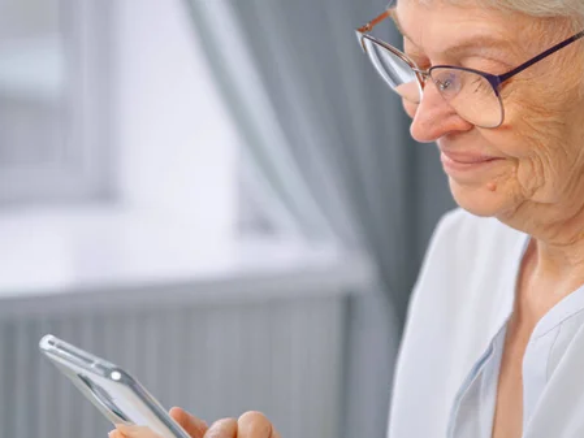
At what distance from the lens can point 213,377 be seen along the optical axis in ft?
8.55

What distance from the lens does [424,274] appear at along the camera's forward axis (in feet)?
4.70

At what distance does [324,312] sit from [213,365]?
0.33m

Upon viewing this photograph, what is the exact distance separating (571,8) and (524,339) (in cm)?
43

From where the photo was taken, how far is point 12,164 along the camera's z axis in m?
3.08

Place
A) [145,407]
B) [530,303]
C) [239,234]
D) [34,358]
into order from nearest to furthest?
[145,407]
[530,303]
[34,358]
[239,234]

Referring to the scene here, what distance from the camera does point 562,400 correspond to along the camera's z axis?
110 cm

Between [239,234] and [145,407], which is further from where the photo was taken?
[239,234]

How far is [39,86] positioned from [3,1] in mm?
263

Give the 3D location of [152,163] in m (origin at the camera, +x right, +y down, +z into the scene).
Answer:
(-0.41, -0.16, 3.02)

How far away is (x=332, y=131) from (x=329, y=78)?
13 centimetres

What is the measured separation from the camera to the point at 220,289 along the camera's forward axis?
252cm

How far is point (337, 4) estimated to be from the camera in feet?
8.37

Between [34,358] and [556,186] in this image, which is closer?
[556,186]

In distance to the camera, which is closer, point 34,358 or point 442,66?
point 442,66

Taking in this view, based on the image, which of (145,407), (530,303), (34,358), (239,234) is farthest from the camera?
(239,234)

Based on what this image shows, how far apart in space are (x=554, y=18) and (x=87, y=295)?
1.59 metres

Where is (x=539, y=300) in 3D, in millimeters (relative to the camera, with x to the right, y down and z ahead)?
(300, 99, 1235)

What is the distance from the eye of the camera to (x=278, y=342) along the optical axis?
2.67 metres

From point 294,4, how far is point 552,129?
5.06 feet

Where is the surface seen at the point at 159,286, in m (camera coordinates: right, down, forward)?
(-0.31, 0.16, 2.44)

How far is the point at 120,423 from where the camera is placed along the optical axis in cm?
103

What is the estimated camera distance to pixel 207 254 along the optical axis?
2.68 m
